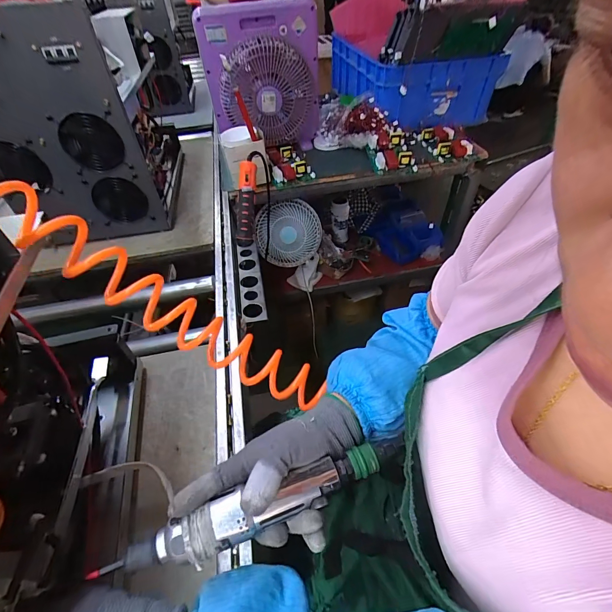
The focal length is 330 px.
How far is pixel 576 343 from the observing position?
0.314 ft

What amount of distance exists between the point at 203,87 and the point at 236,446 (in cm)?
165.8

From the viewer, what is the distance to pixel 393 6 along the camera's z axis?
1.28 m

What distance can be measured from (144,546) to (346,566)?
0.34 meters

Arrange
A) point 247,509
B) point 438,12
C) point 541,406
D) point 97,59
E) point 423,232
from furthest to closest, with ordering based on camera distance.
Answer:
point 423,232 > point 438,12 > point 97,59 > point 247,509 > point 541,406

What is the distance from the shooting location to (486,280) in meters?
0.24

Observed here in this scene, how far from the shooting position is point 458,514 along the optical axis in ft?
0.73

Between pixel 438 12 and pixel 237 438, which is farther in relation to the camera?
pixel 438 12

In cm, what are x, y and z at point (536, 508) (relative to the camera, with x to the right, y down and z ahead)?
(12.5, 11.0, 17.8)

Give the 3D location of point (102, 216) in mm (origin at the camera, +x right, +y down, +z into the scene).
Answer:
(-469, -206, 756)

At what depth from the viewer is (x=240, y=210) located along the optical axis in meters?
0.78

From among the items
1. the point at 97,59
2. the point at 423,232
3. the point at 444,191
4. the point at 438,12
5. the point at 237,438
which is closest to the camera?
the point at 237,438

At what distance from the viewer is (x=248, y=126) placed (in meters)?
0.80

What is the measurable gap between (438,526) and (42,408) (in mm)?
450

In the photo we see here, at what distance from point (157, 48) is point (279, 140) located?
0.49 m

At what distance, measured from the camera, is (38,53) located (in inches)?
20.91

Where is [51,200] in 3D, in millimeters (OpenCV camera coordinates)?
(-549, -227, 709)

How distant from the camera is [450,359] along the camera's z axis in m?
0.26

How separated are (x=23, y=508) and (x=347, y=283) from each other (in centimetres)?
102.1

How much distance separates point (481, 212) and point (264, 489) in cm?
28.4

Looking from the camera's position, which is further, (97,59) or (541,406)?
(97,59)

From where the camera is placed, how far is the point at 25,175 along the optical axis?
66.9cm

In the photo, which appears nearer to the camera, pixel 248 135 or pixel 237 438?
pixel 237 438
